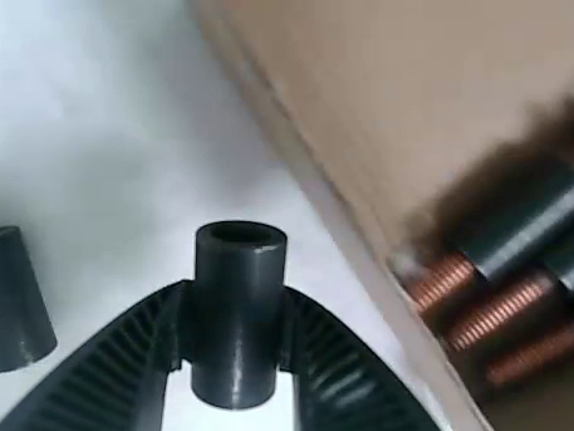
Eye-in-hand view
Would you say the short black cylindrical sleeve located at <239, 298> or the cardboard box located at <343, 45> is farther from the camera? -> the cardboard box
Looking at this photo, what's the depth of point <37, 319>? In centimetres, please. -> 13.8 centimeters
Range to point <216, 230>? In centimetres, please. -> 12.4 centimeters
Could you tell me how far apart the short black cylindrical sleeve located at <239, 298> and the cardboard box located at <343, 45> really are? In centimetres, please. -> 7.1 centimeters
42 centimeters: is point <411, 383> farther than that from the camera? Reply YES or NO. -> NO
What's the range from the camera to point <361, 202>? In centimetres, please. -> 15.4 centimeters
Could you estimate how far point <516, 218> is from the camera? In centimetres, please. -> 15.0 centimeters
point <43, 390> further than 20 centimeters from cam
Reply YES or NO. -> NO
